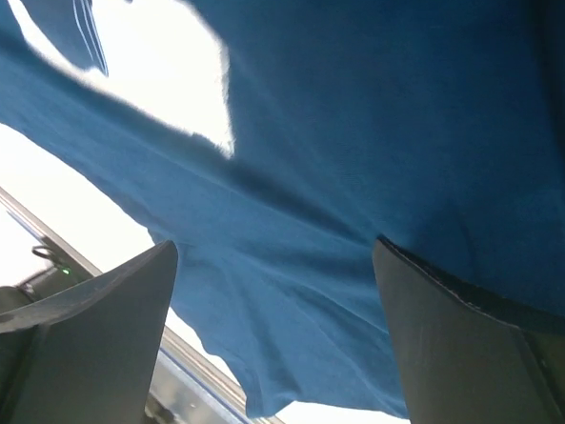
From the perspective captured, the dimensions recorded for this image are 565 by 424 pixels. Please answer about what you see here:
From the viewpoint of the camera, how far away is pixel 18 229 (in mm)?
795

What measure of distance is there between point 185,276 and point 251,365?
94 millimetres

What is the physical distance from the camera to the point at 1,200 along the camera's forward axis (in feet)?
2.38

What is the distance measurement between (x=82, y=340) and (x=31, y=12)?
0.805 ft

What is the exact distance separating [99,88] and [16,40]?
0.10 metres

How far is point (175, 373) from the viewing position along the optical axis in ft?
1.81

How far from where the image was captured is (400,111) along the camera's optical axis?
0.12 meters

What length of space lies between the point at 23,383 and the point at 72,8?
20.9cm

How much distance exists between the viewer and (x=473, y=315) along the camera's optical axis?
7.8 centimetres

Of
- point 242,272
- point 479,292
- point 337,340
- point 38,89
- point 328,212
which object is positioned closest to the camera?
point 479,292

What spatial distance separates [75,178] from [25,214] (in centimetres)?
40.6

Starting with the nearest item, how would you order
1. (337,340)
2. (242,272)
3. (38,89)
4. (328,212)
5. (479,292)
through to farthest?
(479,292)
(328,212)
(337,340)
(242,272)
(38,89)

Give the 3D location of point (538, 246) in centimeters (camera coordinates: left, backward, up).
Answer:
(-7.8, -11.3, -1.0)

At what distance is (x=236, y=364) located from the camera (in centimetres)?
33.6

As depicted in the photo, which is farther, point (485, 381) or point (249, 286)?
point (249, 286)

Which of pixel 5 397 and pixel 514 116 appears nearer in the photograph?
pixel 5 397

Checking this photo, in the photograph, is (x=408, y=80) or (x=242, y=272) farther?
(x=242, y=272)

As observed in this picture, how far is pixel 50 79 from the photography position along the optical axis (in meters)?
0.26

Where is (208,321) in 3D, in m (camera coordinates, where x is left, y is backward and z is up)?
(0.066, -0.329, -0.098)

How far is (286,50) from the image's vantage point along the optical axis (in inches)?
5.16

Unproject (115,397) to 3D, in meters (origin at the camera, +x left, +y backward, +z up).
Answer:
(0.043, -0.095, -0.048)

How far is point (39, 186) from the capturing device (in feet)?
1.60

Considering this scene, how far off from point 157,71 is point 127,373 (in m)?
0.14
